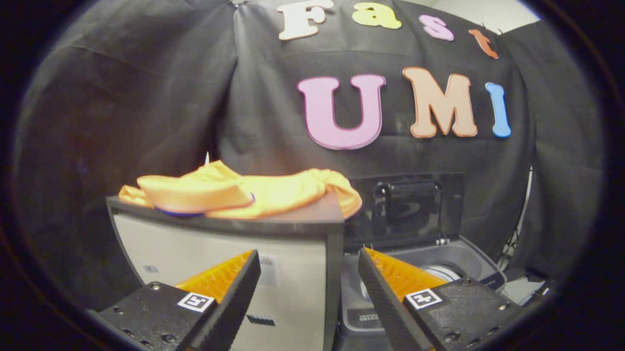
Estimate the camera's range to the washing machine at pixel x=444, y=267.
[A] 15 centimeters
[B] 25 centimeters
[C] 42 centimeters
C
Distance of the pale box at pixel x=222, y=254 from the lens?
[A] 10 centimeters
[B] 5 centimeters
[C] 3 centimeters
[D] 19 centimeters
D
Please determine how far apart the washing machine at pixel x=444, y=267 and the pale box at pixel x=222, y=254 are.
[A] 258 centimeters
[B] 56 centimeters
[C] 120 centimeters
B
Estimate the distance between the camera and the spot at pixel x=438, y=164.
[A] 32 centimeters
[B] 65 centimeters
B
From the spot at pixel x=193, y=221, how far is the spot at pixel x=392, y=99?
[A] 34 centimeters
[B] 17 centimeters
[C] 141 centimeters
[D] 70 centimeters
D
